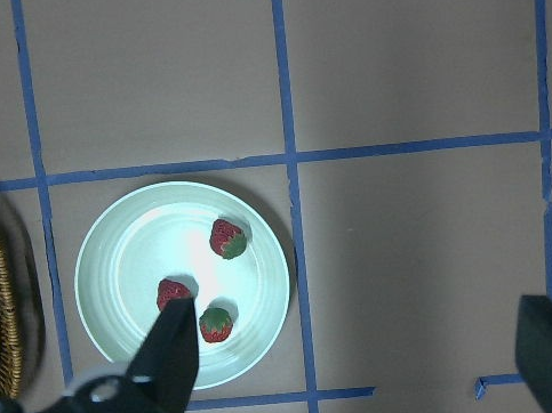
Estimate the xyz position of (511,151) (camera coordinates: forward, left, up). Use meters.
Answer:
(0.481, -0.219, 0.051)

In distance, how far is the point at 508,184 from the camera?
1.595 ft

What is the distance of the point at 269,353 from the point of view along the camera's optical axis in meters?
0.531

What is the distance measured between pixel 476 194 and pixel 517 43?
14.3 cm

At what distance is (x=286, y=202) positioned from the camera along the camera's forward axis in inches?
19.95

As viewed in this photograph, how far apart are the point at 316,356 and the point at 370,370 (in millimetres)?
55

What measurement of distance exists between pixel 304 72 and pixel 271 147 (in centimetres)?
7.6

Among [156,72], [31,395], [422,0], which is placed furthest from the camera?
[31,395]

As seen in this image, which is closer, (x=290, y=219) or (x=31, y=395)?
(x=290, y=219)

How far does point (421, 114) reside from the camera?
48.3cm

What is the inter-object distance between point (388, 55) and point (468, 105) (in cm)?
8.8

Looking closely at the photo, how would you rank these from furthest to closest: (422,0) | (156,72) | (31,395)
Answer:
(31,395) > (156,72) > (422,0)

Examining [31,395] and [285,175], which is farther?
[31,395]

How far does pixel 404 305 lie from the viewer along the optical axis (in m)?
0.512

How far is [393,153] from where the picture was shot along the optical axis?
491 mm

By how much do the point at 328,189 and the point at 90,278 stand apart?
239 millimetres

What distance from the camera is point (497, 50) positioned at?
46.9 cm

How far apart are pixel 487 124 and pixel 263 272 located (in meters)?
0.251

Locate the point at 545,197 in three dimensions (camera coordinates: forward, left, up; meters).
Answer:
(0.485, -0.254, 0.008)

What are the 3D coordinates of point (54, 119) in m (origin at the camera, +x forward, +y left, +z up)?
(0.513, 0.206, 0.082)

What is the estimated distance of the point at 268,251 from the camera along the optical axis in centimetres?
50.6

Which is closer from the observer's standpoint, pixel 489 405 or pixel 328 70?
pixel 328 70

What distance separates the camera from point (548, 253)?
1.617ft
